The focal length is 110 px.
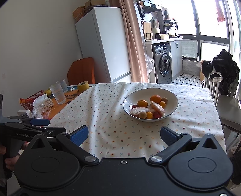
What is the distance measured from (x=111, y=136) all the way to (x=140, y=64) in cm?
123.4

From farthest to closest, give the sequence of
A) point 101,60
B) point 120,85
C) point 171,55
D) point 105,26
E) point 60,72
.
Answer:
point 171,55
point 60,72
point 101,60
point 105,26
point 120,85

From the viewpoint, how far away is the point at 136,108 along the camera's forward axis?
0.394 metres

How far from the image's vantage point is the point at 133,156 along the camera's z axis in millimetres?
268

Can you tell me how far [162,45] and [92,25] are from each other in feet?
4.116

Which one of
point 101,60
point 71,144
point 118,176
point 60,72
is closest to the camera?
point 118,176

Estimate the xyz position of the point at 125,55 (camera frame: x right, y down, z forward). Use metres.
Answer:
(0.015, -0.537, 1.286)

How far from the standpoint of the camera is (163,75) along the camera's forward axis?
6.430 ft

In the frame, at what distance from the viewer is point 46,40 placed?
40.45 inches

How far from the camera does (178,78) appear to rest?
7.711ft

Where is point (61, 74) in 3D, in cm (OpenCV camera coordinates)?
(-83.5, -33.0, 131.7)

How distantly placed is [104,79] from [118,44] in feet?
1.433

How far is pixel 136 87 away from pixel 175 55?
6.707 feet

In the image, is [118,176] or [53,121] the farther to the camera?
[53,121]

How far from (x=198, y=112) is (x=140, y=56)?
1190 mm

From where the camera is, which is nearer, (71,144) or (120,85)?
(71,144)

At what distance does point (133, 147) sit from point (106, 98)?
1.085 feet

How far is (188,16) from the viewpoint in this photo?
1805 millimetres

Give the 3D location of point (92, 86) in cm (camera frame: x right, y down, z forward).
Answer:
(-21.2, -9.0, 74.6)

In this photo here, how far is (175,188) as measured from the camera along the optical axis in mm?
33

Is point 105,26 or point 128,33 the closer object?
point 105,26

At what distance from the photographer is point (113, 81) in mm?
1263

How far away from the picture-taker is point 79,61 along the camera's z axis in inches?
53.14
